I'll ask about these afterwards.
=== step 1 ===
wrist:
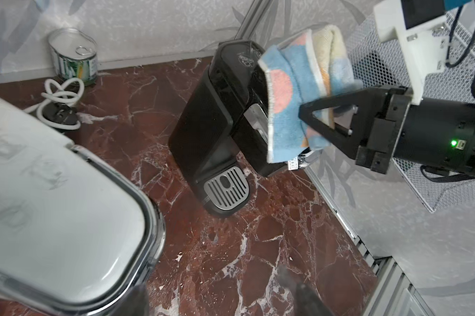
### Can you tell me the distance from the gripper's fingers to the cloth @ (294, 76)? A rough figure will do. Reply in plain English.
The cloth @ (294, 76) sits 24 cm from the gripper's fingertips.

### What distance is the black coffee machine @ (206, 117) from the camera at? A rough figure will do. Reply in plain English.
The distance between the lens and the black coffee machine @ (206, 117) is 37 cm.

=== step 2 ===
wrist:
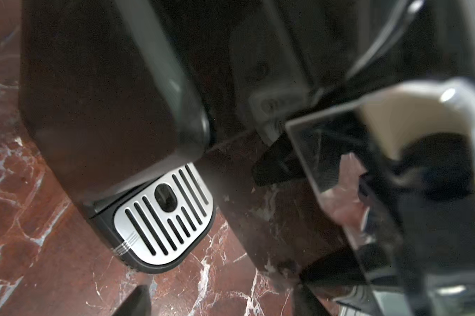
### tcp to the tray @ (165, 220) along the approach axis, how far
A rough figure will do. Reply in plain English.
In the pointing direction, the distance still to close between the jaws and the tray @ (165, 220) is 12 cm.

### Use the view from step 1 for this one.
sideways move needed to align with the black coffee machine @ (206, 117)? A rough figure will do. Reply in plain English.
The left/right gap between the gripper fingers and the black coffee machine @ (206, 117) measures 2 cm to the left.

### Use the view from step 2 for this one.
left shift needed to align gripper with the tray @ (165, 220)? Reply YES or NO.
YES.

